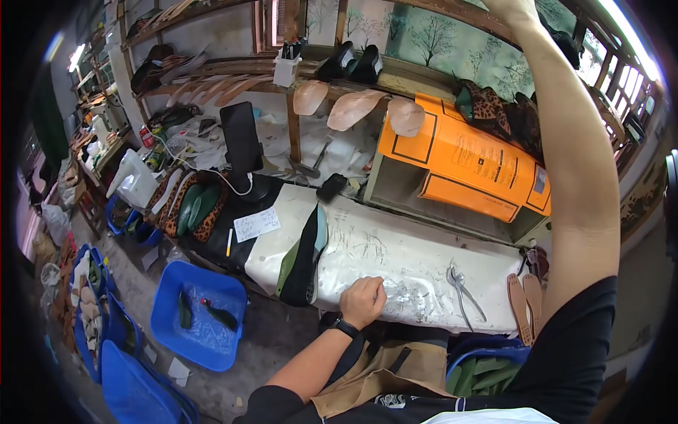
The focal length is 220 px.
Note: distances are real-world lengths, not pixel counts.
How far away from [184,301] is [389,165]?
133.2 centimetres

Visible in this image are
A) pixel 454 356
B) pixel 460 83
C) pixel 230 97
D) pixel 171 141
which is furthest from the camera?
pixel 171 141

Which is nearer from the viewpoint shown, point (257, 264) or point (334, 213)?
point (257, 264)

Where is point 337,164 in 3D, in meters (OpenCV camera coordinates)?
(-0.036, -0.130, 0.668)

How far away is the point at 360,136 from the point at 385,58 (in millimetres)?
283

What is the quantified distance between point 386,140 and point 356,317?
37.8cm

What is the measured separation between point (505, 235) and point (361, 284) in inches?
21.66

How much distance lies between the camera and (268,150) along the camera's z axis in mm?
729

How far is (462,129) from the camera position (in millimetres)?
417

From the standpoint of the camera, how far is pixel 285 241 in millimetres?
553

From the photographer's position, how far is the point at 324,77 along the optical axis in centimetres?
46.8

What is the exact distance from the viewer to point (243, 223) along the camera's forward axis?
22.20 inches

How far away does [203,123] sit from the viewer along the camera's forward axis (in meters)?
0.80

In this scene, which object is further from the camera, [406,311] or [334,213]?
[334,213]

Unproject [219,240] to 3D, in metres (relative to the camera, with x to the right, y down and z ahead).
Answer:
(-0.361, 0.095, 0.522)

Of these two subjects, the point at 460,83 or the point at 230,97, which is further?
the point at 460,83

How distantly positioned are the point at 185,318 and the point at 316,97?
1341mm

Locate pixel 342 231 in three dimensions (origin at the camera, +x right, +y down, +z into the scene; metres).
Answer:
(-0.017, 0.066, 0.585)

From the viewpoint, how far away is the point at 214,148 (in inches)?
28.39

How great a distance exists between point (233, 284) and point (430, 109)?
1.20 metres

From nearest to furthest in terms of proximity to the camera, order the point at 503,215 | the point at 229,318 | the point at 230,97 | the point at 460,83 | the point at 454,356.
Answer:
the point at 230,97 → the point at 503,215 → the point at 460,83 → the point at 454,356 → the point at 229,318

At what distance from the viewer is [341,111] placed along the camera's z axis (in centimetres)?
38.9

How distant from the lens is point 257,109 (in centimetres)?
82.7
